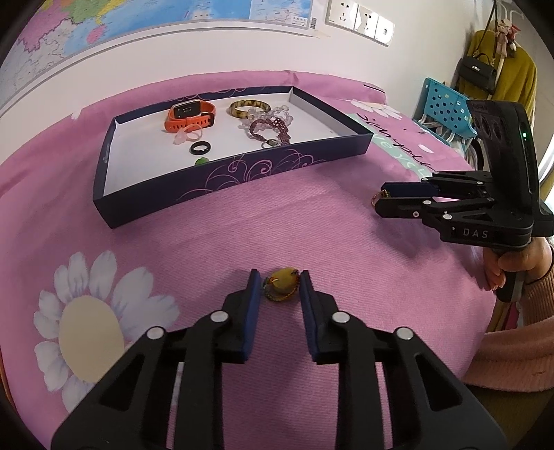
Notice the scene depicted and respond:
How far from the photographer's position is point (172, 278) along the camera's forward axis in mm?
120

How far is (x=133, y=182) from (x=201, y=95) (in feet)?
0.58

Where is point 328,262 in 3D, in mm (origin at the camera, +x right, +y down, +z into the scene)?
(35, 27, 144)

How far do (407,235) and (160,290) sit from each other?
0.20 metres

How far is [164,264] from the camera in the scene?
0.12 meters

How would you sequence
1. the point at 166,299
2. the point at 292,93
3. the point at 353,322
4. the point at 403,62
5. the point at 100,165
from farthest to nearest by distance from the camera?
the point at 403,62
the point at 292,93
the point at 100,165
the point at 166,299
the point at 353,322

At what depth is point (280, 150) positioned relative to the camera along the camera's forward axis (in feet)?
0.58

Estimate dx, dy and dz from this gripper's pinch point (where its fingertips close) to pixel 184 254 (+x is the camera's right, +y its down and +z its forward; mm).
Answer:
(-63, -14, 2)

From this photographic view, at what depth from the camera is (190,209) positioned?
0.515 feet

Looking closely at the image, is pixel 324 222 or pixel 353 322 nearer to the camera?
pixel 353 322

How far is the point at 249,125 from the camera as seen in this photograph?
9.54 inches

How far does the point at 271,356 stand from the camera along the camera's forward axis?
0.328 ft

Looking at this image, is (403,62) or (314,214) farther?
(403,62)

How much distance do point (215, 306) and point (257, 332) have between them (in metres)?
0.03

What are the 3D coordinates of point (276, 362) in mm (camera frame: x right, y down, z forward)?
(-1, 75, 98)

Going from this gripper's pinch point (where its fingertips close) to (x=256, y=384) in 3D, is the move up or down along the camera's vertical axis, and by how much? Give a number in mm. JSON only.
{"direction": "down", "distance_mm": 50}

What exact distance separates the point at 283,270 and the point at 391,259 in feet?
0.30

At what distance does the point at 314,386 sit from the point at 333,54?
1.935 feet

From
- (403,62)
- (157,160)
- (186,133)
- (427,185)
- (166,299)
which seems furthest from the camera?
(403,62)

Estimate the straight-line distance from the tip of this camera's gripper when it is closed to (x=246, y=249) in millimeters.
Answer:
30

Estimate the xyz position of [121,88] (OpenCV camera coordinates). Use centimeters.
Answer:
(-27.4, -23.5, 23.6)

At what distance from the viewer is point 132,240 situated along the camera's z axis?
131 mm

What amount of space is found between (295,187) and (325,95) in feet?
1.27

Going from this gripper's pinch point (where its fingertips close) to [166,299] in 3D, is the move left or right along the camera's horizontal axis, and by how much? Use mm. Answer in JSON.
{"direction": "left", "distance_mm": 68}

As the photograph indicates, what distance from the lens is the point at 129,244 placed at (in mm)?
128

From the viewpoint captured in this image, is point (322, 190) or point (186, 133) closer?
point (322, 190)

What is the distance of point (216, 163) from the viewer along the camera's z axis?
15.0 centimetres
